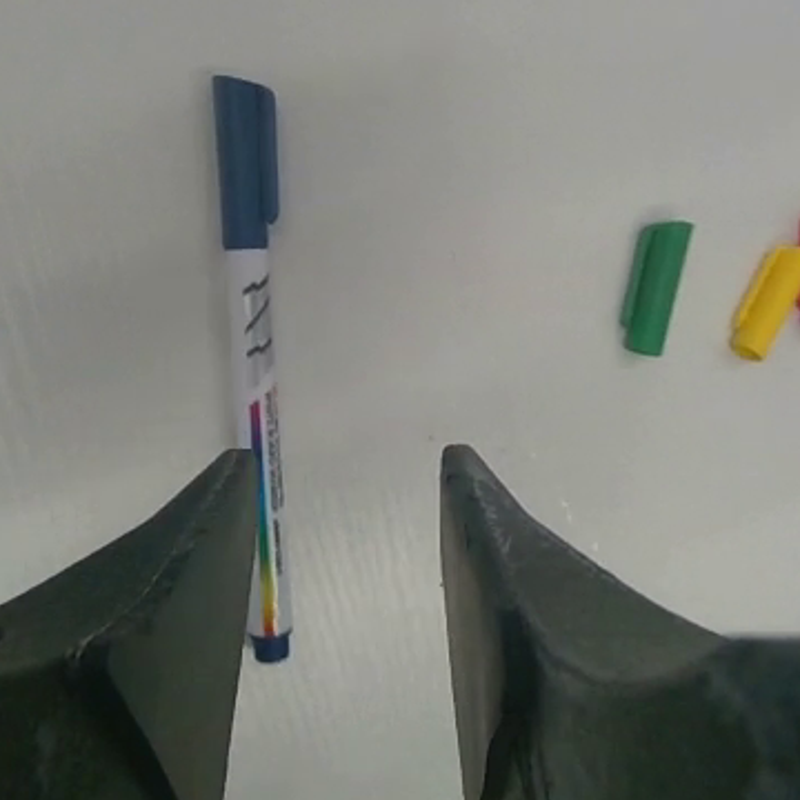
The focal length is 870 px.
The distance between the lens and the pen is 0.20 metres.
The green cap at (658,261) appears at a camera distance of 0.26 metres.
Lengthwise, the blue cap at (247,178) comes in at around 0.04 metres.
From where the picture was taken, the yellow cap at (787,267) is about 0.28 metres away.
